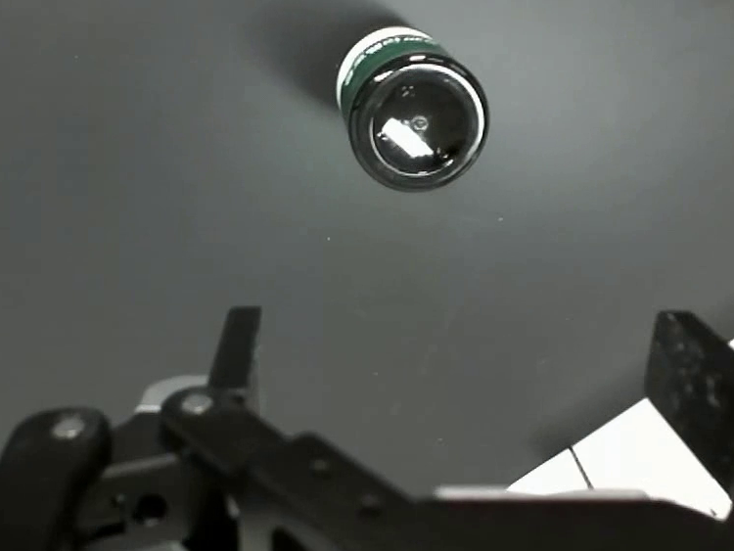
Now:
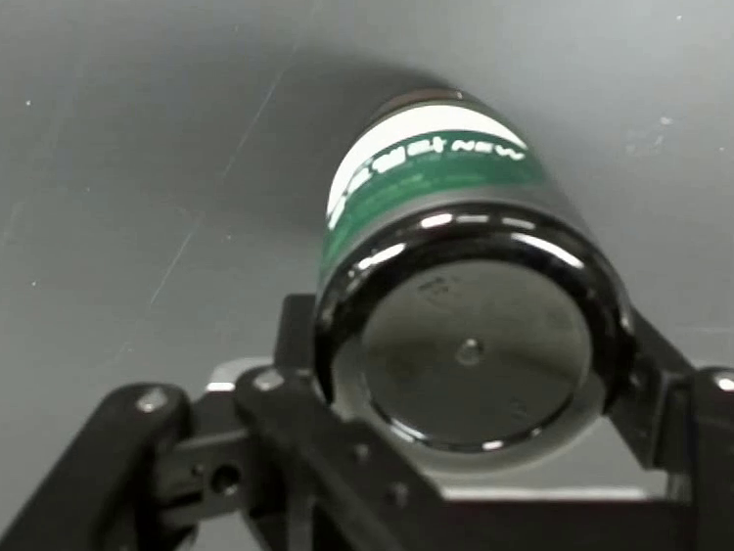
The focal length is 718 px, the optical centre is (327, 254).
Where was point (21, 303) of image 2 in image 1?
[61, 66]
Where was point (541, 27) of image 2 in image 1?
[432, 10]
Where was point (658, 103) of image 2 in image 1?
[476, 73]
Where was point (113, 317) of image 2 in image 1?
[121, 96]
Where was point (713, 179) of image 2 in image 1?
[491, 127]
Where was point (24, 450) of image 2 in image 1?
[13, 174]
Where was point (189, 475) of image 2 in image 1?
on the gripper
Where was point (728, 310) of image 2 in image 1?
[478, 208]
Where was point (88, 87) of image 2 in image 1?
out of view
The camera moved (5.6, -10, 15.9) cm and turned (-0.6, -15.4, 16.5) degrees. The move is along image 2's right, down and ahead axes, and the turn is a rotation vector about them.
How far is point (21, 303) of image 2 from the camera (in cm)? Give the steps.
In image 1: (61, 66)
Lens distortion: small
With the camera's turn undone = (61, 66) rotated by (0.6, 15.4, -16.5) degrees = (223, 122)
Parallax in x = 223 − 21 = 202 px
Pixels from centre = 223 − 327 = -104 px
Depth = (focal length × move right − pixels from centre × move ahead) / parallax = (718 × 5.6 − (-104) × 15.9) / 202 = (4020.8 − (-1653.6)) / 202 = 5674.4 / 202 = 28.1 cm
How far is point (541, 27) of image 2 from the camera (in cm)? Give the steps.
In image 1: (432, 10)
Lens distortion: small
With the camera's turn undone = (432, 10) rotated by (0.6, 15.4, -16.5) degrees = (557, -65)
Parallax in y = -65 − 27 = -92 px
Pixels from centre = -65 − 254 = -319 px
Depth = (focal length × move down − pixels from centre × move ahead) / parallax = (718 × (-10) − (-319) × 15.9) / (-92) = (-7180 − (-5072.1)) / (-92) = -2107.9 / (-92) = 22.9 cm
